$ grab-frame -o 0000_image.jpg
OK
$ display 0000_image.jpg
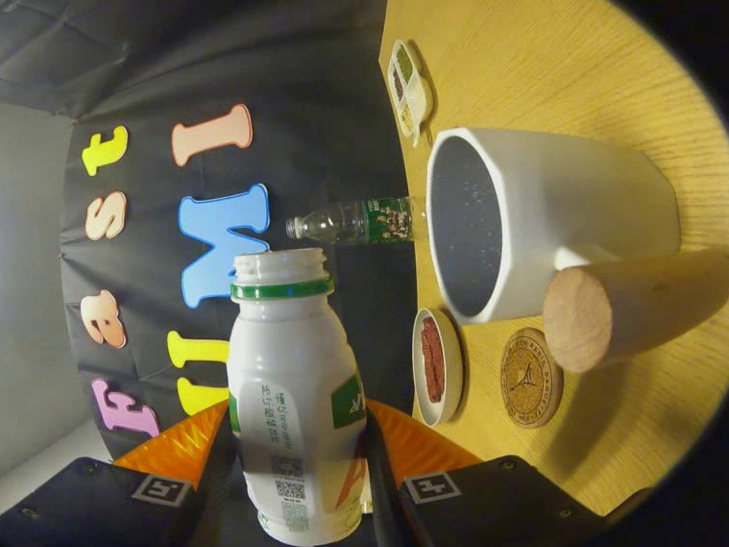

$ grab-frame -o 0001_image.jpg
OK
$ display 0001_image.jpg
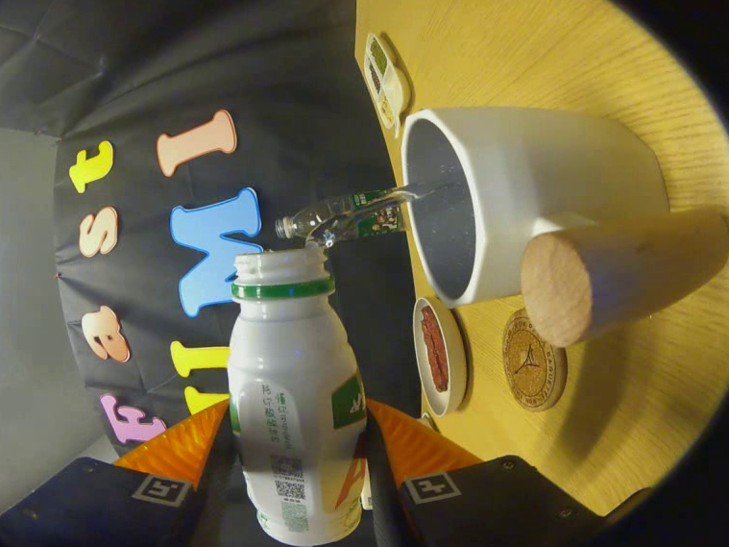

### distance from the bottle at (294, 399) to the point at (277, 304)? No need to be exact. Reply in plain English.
The bottle at (294, 399) and the point at (277, 304) are 4 cm apart.

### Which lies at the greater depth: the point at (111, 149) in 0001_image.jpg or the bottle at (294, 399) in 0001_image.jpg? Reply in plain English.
For the point at (111, 149) in 0001_image.jpg versus the bottle at (294, 399) in 0001_image.jpg, the deeper object is the point at (111, 149) in 0001_image.jpg.

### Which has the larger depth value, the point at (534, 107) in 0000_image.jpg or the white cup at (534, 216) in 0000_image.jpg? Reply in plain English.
Between the point at (534, 107) in 0000_image.jpg and the white cup at (534, 216) in 0000_image.jpg, the one lying at greater depth is the point at (534, 107) in 0000_image.jpg.

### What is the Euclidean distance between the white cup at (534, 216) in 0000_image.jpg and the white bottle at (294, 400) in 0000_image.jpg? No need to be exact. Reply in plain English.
The straight-line distance between the white cup at (534, 216) in 0000_image.jpg and the white bottle at (294, 400) in 0000_image.jpg is 10 cm.

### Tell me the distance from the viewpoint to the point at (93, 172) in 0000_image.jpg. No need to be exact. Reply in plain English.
The point at (93, 172) in 0000_image.jpg is at a depth of 71 cm.

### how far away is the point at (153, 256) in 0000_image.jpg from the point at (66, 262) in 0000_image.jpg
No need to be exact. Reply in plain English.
The actual distance between the point at (66, 262) in 0000_image.jpg and the point at (153, 256) in 0000_image.jpg is close to 44 cm.

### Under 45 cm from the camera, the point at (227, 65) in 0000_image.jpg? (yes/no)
no

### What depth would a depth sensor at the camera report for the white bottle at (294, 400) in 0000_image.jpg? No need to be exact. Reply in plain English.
Measured from the camera, the white bottle at (294, 400) in 0000_image.jpg is 9 cm away.

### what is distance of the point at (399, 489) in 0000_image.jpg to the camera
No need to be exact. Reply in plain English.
The distance between the lens and the point at (399, 489) in 0000_image.jpg is 7 cm.

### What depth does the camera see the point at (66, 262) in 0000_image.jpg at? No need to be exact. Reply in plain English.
The point at (66, 262) in 0000_image.jpg appears at a camera distance of 74 cm.

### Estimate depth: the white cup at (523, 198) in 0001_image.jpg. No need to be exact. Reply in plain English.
The scene depth at the white cup at (523, 198) in 0001_image.jpg is 8 cm.

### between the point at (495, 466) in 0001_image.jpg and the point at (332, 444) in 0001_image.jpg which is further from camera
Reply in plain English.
Of the point at (495, 466) in 0001_image.jpg and the point at (332, 444) in 0001_image.jpg, the one with the larger depth is the point at (332, 444) in 0001_image.jpg.

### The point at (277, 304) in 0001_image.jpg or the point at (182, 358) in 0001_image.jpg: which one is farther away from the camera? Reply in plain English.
When the point at (277, 304) in 0001_image.jpg and the point at (182, 358) in 0001_image.jpg are compared by camera distance, the farther is the point at (182, 358) in 0001_image.jpg.

